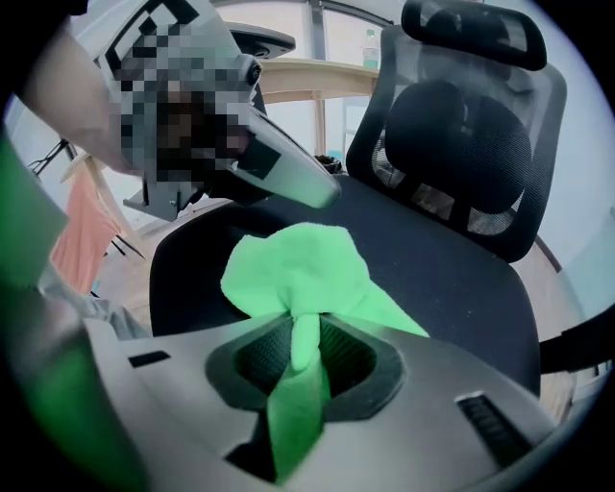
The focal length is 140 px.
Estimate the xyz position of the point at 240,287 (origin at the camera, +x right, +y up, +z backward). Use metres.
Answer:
(-0.057, -0.039, -0.116)

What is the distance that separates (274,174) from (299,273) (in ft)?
0.23

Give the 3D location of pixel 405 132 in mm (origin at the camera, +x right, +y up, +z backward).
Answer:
(203, 228, -222)

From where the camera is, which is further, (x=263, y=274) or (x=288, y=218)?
(x=288, y=218)

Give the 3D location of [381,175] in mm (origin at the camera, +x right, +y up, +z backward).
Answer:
(178, 162, -307)

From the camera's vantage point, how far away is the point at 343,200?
24.4 cm

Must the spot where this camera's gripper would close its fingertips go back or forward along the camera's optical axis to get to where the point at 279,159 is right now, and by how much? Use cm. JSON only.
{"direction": "back", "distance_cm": 2.9}

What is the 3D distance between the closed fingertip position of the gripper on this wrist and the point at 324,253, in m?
0.05

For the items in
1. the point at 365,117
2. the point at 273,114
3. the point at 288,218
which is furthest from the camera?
the point at 273,114

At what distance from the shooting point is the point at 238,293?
0.379 feet

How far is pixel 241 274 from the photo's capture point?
4.59 inches

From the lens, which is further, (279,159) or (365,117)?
(365,117)

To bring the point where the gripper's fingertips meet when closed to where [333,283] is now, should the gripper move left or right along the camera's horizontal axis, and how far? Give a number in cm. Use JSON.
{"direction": "right", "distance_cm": 2.7}

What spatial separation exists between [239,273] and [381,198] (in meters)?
0.29

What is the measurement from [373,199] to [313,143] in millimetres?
1314

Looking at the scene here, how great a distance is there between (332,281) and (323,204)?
0.06 meters

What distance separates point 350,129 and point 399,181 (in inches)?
43.07

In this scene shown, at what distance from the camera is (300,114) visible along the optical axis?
3.297ft

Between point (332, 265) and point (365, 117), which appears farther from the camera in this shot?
point (365, 117)

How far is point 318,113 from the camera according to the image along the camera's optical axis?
0.98 metres

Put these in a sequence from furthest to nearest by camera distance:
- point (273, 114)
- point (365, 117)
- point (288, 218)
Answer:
point (273, 114) > point (365, 117) > point (288, 218)

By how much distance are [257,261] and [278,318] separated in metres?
0.05

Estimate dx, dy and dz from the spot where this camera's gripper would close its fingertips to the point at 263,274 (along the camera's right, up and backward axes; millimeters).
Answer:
(-28, 27, -7)

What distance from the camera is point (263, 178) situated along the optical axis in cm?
8.5

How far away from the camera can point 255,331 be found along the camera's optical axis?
0.07m

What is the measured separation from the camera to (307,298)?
4.02 inches

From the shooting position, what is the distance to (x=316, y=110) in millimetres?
965
